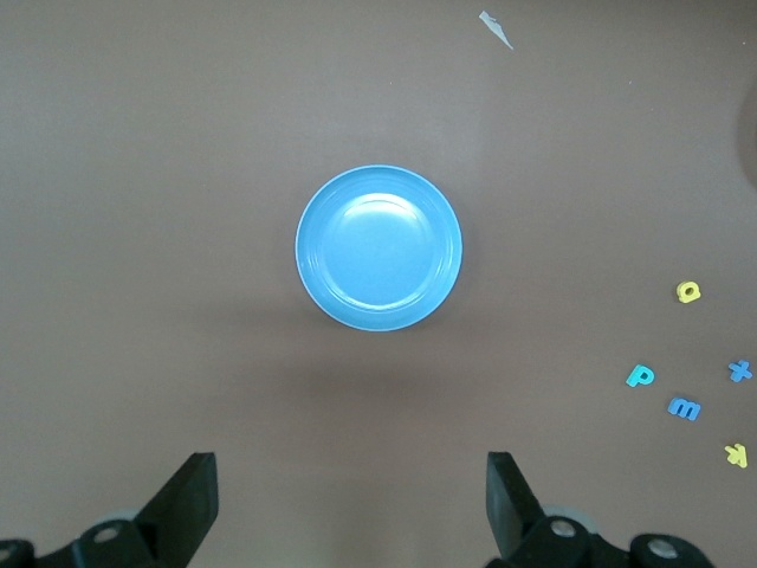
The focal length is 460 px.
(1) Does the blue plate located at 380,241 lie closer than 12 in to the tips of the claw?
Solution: Nope.
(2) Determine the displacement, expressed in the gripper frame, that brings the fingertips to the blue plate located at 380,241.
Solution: 0.3 in to the right, 3.3 in up and 16.0 in forward.
